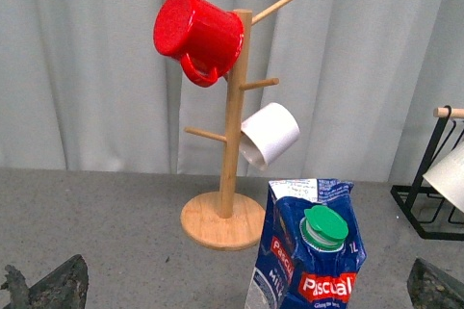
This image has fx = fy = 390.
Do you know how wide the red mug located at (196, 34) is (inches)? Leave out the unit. 3.7
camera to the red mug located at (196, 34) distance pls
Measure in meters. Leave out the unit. 0.370
